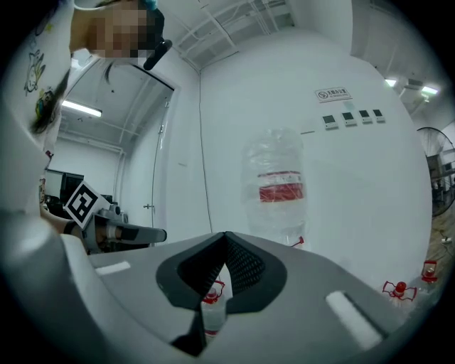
From where this photo was taken, how far away is the spot at (x=147, y=188), in centimetres? Format: JSON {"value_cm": 159.9}
How much distance separates the camera from the bottle at (x=276, y=188), in centimetres? Format: JSON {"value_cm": 33.9}
Please tell me the depth of the spot at (x=241, y=210) as seen from the camera. Report lengths in centimetres. Format: JSON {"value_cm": 66.0}
What distance separates the spot at (x=187, y=130) from the camera, in centimetres? Format: JSON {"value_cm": 106.5}
Quick one: the spot at (x=146, y=196) nearer the lens than the spot at (x=254, y=159)? Format: JSON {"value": false}
Give the depth of the spot at (x=252, y=166) relative to the camera. Report lengths in centimetres. Format: JSON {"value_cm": 40.4}
How far into the scene is the spot at (x=145, y=256), counting from the camera, in centimetres? Format: JSON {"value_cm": 5.3}
